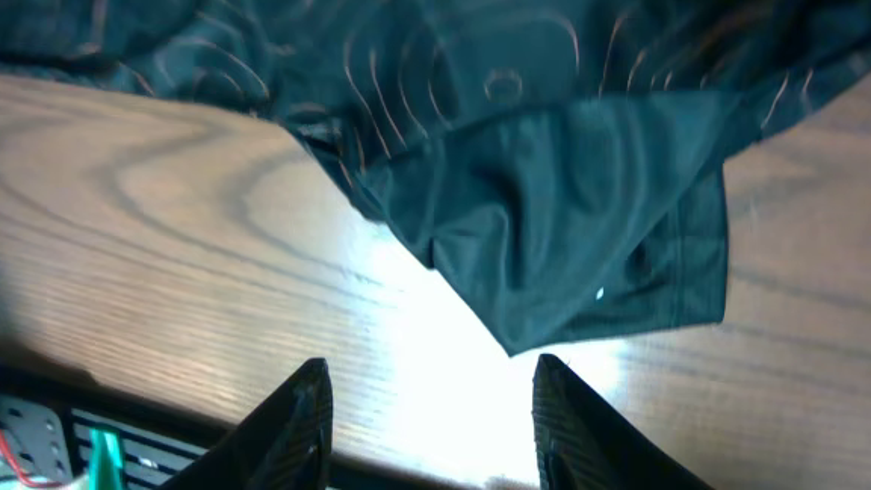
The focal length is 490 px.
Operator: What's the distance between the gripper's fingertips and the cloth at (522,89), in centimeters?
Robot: 15.1 centimeters
